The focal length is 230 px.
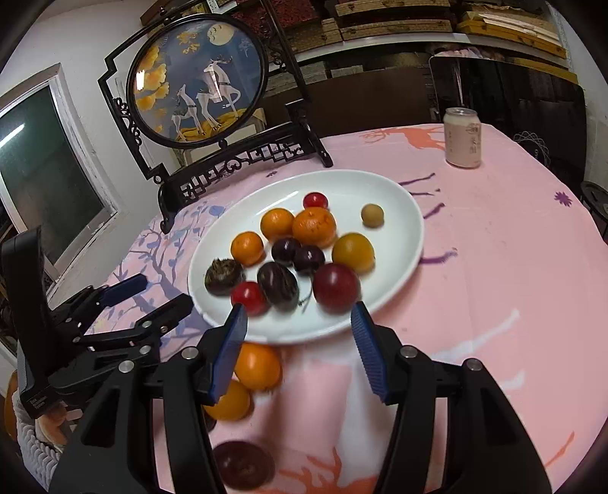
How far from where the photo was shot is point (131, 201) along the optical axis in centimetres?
108.8

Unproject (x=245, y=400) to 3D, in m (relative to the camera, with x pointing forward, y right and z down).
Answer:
(0.138, -0.039, 0.108)

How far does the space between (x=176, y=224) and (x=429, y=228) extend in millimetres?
489

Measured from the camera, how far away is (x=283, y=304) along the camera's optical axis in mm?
183

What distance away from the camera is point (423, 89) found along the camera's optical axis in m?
0.748

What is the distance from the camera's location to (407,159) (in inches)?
13.79

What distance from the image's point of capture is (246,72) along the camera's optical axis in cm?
35.6

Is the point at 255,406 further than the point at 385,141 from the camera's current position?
No

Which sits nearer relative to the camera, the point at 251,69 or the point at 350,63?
the point at 251,69

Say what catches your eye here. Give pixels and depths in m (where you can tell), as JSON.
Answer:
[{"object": "pink can", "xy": [463, 138], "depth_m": 0.254}, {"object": "black carved stand", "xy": [243, 160], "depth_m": 0.468}, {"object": "dark fruit", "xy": [243, 464]}, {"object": "pink tablecloth", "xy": [494, 266], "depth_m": 0.158}, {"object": "white plate", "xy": [395, 213], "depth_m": 0.235}]

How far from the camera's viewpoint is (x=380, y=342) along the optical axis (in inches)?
3.30

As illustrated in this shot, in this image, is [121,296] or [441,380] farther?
[121,296]

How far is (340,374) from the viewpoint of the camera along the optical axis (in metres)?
0.150

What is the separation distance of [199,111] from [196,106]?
14mm

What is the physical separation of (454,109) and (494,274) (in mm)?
278

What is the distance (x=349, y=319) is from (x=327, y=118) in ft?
3.605

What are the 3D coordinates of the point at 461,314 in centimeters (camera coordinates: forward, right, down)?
(14.5, 12.5, 5.1)

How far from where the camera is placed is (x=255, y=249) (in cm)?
24.8
